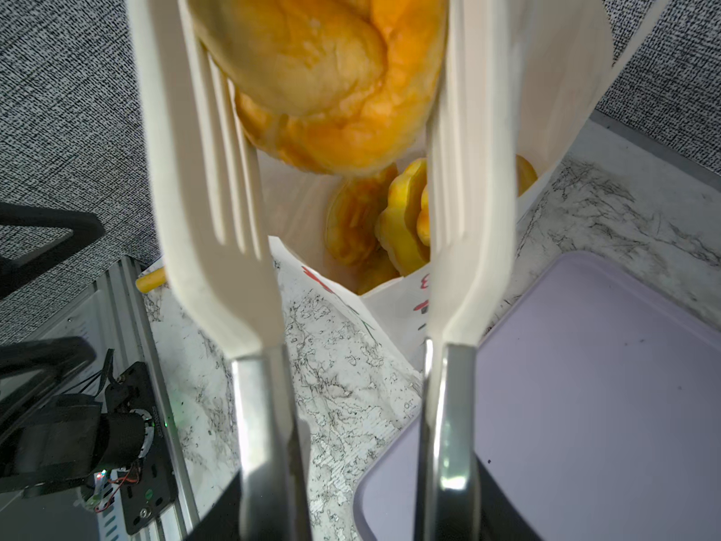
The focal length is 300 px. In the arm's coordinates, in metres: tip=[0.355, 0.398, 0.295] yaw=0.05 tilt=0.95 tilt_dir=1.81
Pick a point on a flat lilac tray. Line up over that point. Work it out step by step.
Flat lilac tray: pixel (624, 398)
Spot straight below the gripper: (429, 429)
Error right in the picture: about 0.191 m
Error up in the picture: about 0.028 m
Picture right, in the arm's axes = (cos(yaw), sin(yaw)) = (cos(0.05), sin(0.05)) = (0.999, 0.050)
Picture up, in the arm's axes = (-sin(yaw), cos(yaw)) = (-0.050, 0.999)
Move = error right * picture right + error up * picture up = 0.191 * (0.999, 0.050) + 0.028 * (-0.050, 0.999) = (0.189, 0.038) m
Target = tip + move = (0.355, 0.398) + (0.189, 0.038) = (0.544, 0.436) m
Distance to move = sqrt(0.189^2 + 0.038^2) = 0.193 m
Already lined up (within 0.02 m)? 0.193 >= 0.02, so no
